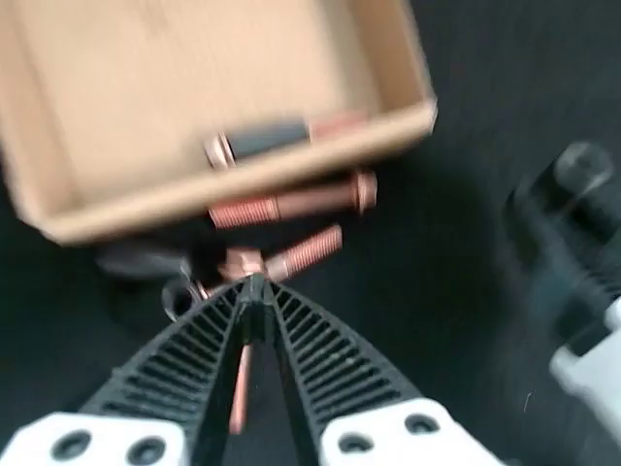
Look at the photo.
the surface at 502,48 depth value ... 23.7 cm
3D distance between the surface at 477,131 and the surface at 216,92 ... 13.3 cm
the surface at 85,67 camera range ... 21.8 cm
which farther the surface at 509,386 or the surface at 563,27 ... The surface at 563,27
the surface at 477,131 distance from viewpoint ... 22.4 cm
